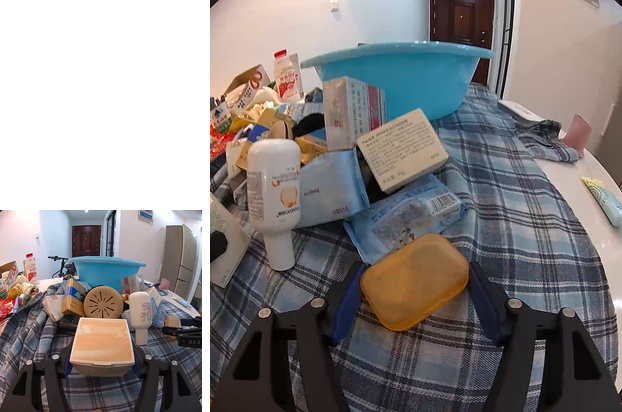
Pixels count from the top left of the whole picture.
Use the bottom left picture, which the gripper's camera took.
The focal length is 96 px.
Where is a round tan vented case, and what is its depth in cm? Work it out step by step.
Location: (103, 303)
Edge pixels: (84, 301), (123, 303)
Size in the image = √((123 − 84)² + (303 − 301)²) = 39 px
Actual size ≈ 7.8 cm
Depth = focal length × actual size / size in the image = 96 × 7.8 / 39 = 19.2 cm
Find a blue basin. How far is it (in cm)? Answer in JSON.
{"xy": [107, 272], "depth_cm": 25.6}
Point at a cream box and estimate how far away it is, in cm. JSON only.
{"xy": [102, 342], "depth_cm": 8.7}
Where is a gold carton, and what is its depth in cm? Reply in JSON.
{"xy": [74, 297], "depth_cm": 18.7}
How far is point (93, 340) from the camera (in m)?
0.089
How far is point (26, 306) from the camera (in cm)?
16.5
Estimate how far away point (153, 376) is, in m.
0.049
